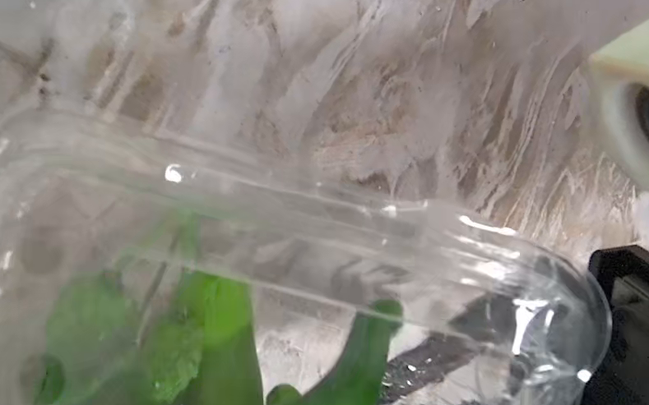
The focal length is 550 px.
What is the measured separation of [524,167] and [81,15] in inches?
8.88

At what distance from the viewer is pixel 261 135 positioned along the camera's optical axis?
193 millimetres

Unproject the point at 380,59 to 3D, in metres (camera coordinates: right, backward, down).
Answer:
(0.020, -0.226, -0.052)

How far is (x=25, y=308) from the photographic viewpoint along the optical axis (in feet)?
0.479

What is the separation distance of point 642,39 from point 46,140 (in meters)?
0.143

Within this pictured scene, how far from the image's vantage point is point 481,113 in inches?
10.68

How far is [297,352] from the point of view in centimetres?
21.0

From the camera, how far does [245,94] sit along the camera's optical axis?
0.187 meters

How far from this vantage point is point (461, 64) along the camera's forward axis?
0.846 ft

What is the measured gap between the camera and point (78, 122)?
0.496 feet

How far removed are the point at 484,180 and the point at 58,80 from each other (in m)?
0.199

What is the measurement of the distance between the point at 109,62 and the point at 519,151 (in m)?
0.210

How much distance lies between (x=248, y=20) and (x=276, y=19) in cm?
1.2

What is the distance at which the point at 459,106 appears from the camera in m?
0.260

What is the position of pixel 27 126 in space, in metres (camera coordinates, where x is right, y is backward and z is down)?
(-0.082, -0.143, -0.019)

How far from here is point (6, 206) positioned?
141 mm

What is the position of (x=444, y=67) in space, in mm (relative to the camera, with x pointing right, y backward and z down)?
(49, -251, -53)
